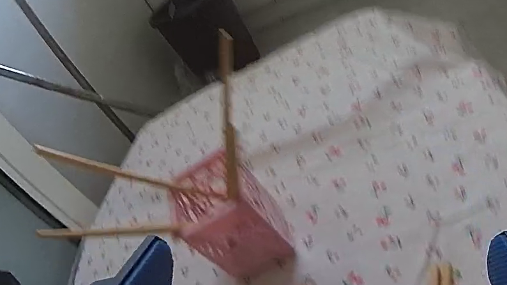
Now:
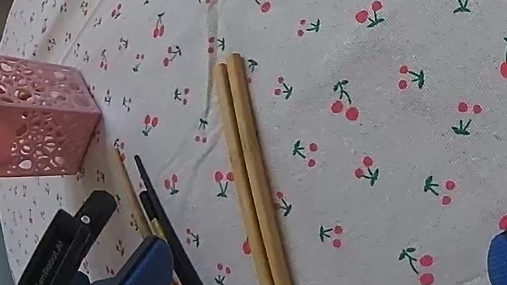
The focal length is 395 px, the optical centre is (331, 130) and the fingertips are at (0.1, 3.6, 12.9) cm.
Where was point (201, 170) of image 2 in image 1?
out of view
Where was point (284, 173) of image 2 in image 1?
out of view
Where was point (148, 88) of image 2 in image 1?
[359, 255]
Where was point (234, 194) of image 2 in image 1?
out of view
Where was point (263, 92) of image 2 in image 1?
out of view
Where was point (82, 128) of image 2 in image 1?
[270, 250]
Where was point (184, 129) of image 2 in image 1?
out of view
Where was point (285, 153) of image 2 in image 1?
out of view
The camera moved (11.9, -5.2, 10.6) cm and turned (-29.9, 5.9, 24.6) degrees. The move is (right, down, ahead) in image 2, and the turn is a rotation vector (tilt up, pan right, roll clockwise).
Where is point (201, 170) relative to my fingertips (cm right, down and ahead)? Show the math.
Same point in image 1: out of view, so can't triangulate
Estimated depth ≈ 21.7 cm
Right of the camera ≈ -7.4 cm
Down from the camera ≈ 2.3 cm
From the fingertips = (right, down, depth) - fingertips = (-7.4, 2.3, 21.7) - (0.1, 3.6, 12.9) = (-7.5, -1.3, 8.8) cm
Between the fingers? no
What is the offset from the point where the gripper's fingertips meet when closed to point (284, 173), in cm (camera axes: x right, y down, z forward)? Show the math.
Same point in image 1: out of view, so can't triangulate
Estimated depth ≈ 19.0 cm
Right of the camera = (x - centre x) * depth / focal length = (284 - 331) * 19.0 / 395 = -2.3 cm
Down from the camera = (y - centre y) * depth / focal length = (173 - 130) * 19.0 / 395 = 2.1 cm
From the fingertips = (right, down, depth) - fingertips = (-2.3, 2.1, 19.0) - (0.1, 3.6, 12.9) = (-2.4, -1.5, 6.1) cm
Between the fingers? no
